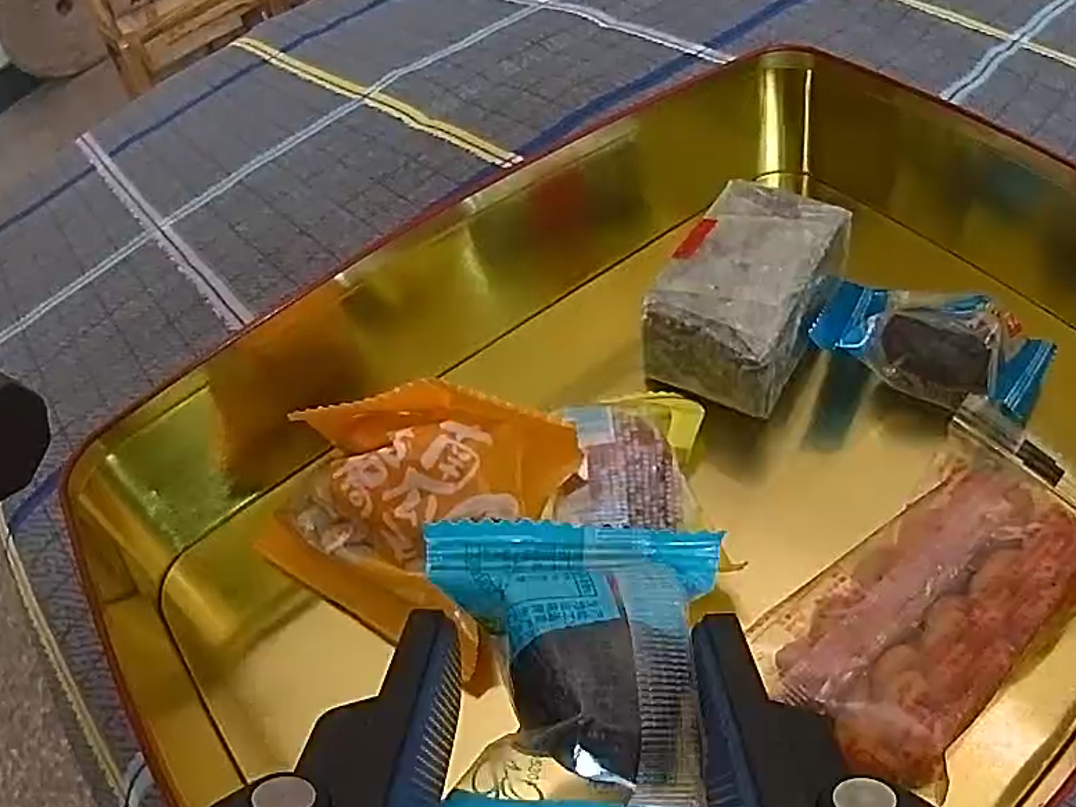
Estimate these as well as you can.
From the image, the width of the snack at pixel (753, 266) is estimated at 4 cm.
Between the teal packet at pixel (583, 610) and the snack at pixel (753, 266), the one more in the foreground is the teal packet.
